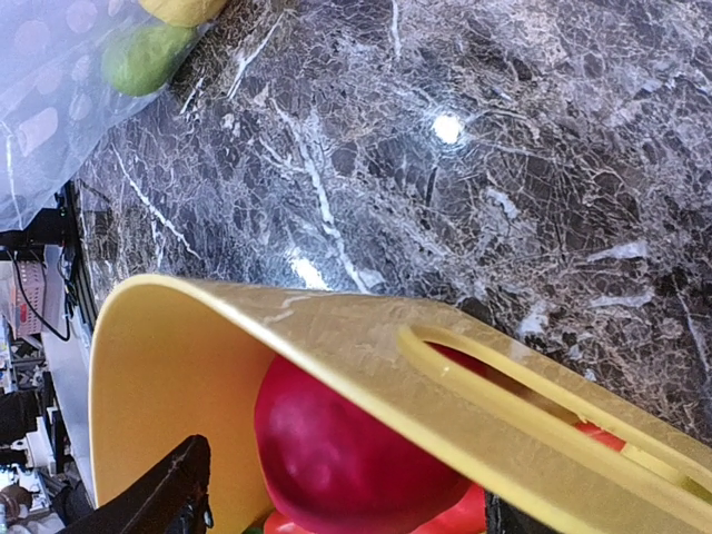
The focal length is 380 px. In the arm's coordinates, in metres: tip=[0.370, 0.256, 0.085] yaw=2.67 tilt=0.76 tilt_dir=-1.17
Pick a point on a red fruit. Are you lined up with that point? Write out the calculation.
Red fruit: pixel (342, 475)
Going straight down, the gripper lands at: (347, 461)
Offset right in the image ≈ 0.005 m
Offset up in the image ≈ 0.003 m
Image right, in the arm's axes = (cos(yaw), sin(yaw)) = (cos(2.67), sin(2.67)) = (-0.891, 0.454)
Image up, in the arm's axes = (-sin(yaw), cos(yaw)) = (-0.454, -0.891)
Move = offset right × image right + offset up × image up = 0.005 × (-0.891, 0.454) + 0.003 × (-0.454, -0.891) = (-0.006, 0.000) m
New position = tip + move = (0.370, 0.256) + (-0.006, 0.000) = (0.364, 0.256) m
Distance to move = √((-0.006)² + 0.000²) = 0.006 m
Lined up (within 0.02 m)? 0.006 < 0.02, so yes
